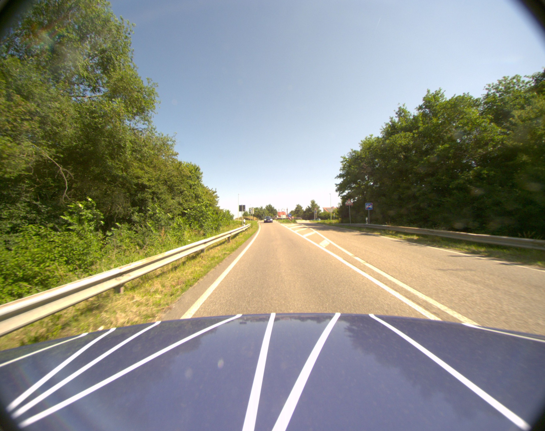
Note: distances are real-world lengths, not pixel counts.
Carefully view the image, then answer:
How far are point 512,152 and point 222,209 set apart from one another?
98.3ft

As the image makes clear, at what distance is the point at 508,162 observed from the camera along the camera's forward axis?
37.9 feet

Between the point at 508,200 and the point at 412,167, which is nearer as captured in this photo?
the point at 508,200

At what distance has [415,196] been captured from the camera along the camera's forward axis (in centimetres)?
1664

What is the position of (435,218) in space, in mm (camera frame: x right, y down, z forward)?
(12579, 33, 14895)

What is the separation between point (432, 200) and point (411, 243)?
7151mm

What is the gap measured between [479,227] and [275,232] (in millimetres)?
13775

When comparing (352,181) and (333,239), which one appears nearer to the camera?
(333,239)

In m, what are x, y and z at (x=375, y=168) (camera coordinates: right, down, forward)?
(12.50, -6.02, 23.37)

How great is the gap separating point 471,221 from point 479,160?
4.10 meters

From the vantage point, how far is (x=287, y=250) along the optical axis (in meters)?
8.83

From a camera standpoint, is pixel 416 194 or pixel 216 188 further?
pixel 216 188

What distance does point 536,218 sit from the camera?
31.0 ft

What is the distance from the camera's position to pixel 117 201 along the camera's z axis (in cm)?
1266

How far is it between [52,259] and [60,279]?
0.62 m

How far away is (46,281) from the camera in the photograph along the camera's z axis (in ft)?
16.8

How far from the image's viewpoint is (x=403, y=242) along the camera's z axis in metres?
10.7

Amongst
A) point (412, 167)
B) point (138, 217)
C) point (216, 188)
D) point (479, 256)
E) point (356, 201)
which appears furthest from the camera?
point (356, 201)

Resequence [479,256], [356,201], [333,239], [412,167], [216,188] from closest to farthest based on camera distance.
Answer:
[479,256], [333,239], [412,167], [216,188], [356,201]

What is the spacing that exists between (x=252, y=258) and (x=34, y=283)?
5.80 meters

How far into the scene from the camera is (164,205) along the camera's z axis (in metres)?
15.8

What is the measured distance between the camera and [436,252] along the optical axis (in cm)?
792

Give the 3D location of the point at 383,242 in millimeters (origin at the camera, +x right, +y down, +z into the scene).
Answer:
(5996, 1383, 10456)
